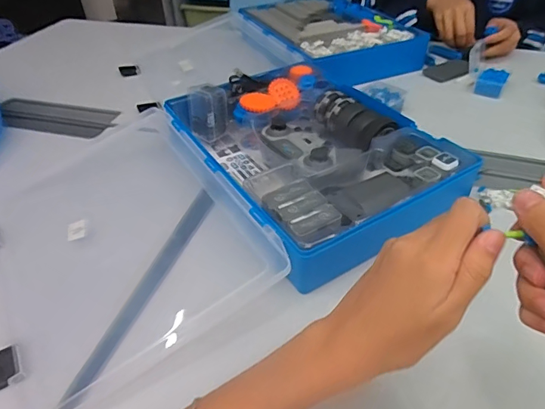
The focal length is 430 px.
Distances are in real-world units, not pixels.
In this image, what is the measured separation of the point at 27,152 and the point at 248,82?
1.104ft

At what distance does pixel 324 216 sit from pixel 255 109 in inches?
9.14

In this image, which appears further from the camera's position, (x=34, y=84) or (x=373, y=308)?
(x=34, y=84)

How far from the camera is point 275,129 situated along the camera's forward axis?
1.902 feet

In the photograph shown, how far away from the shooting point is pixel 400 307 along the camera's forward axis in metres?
0.252

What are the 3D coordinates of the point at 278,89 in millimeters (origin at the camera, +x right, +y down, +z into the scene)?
(9, -172, 640)

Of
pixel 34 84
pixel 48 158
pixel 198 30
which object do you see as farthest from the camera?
pixel 198 30

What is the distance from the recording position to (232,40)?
3.583 feet

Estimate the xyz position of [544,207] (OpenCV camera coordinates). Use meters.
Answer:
(0.153, 0.002, 0.240)

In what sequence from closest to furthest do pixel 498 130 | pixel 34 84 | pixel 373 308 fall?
pixel 373 308
pixel 498 130
pixel 34 84

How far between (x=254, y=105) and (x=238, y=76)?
88mm

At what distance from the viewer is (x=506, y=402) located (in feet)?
1.158

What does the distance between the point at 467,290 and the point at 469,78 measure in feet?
2.119

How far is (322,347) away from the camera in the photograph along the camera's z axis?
0.270 meters

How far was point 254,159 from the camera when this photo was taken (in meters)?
0.612

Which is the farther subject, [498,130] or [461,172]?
[498,130]

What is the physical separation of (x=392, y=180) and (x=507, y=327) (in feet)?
0.658

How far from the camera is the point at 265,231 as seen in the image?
42.8 cm

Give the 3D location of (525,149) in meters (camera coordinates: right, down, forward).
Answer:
(0.376, -0.081, 0.634)

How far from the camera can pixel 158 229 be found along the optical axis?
57.0 cm

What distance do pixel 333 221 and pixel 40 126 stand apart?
60.4 cm

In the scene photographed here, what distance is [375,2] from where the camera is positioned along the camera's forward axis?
1.019 m

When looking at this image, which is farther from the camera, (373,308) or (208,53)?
(208,53)
